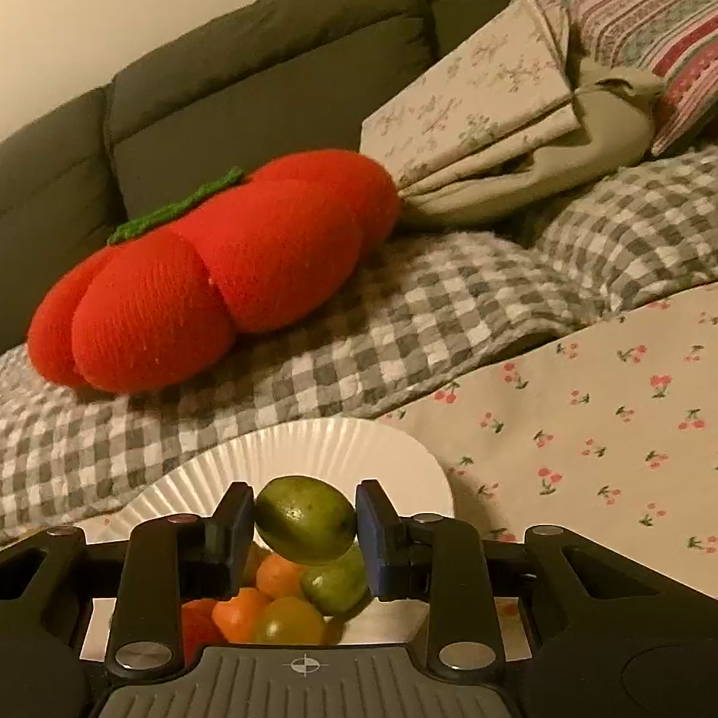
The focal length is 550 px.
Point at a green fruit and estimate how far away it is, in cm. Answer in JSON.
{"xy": [304, 520], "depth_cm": 12.8}
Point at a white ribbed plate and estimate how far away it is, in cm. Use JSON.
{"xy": [341, 452], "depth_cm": 29.5}
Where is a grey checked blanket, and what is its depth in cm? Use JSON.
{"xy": [431, 309], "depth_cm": 38.2}
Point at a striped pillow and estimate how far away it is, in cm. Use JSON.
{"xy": [690, 12], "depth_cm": 35.9}
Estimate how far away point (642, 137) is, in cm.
41.2
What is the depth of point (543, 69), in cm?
44.0
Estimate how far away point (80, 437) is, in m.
0.42
